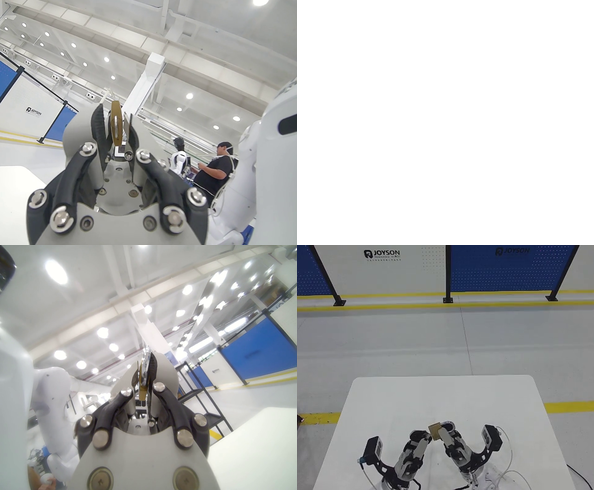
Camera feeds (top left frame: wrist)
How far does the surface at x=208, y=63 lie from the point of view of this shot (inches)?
296.8 in
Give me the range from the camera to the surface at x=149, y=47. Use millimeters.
7577 mm
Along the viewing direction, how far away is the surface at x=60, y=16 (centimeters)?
727.5 cm
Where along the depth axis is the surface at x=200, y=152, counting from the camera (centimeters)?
958.1 cm
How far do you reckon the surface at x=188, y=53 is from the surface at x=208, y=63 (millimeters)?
1063 mm
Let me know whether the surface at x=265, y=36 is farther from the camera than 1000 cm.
no
